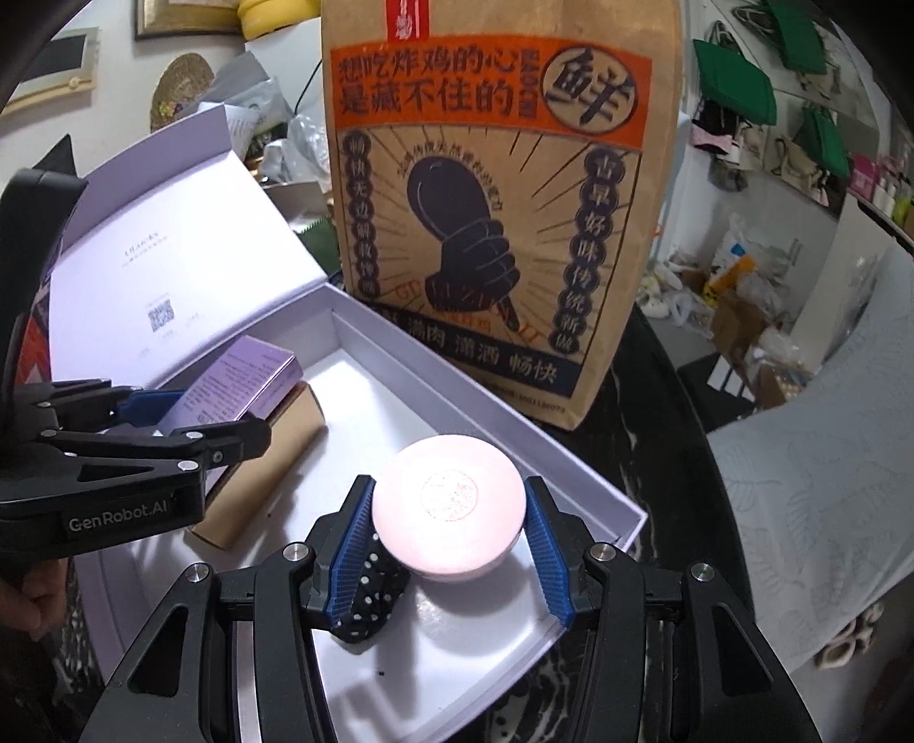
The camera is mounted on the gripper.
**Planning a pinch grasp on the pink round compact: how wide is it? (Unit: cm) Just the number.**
4.7

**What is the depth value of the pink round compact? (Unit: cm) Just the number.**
10.4

